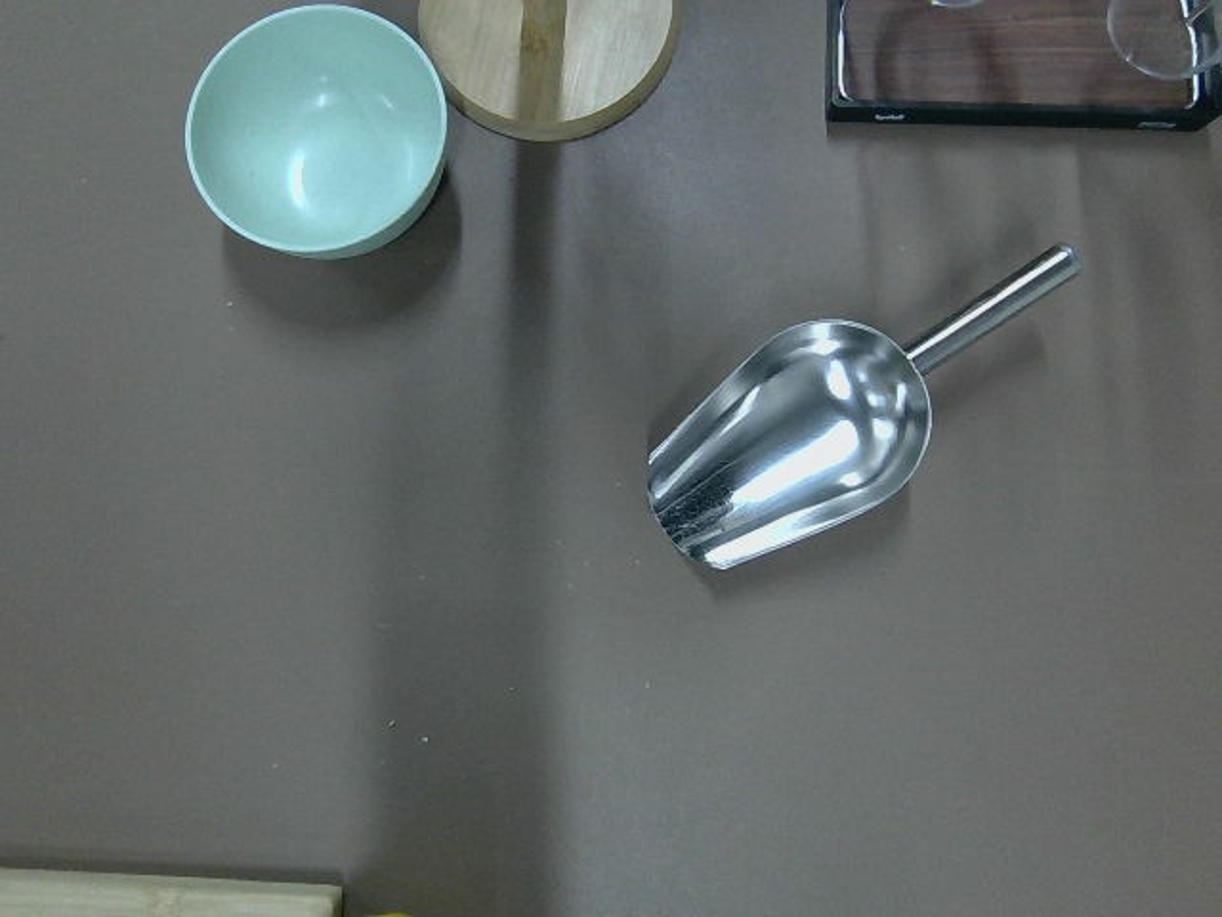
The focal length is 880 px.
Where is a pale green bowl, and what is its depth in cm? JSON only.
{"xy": [316, 115], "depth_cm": 49.5}
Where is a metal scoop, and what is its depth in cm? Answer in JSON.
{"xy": [812, 430], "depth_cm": 44.8}
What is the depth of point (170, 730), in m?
0.461
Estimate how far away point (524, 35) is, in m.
0.501
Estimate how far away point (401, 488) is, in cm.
47.6
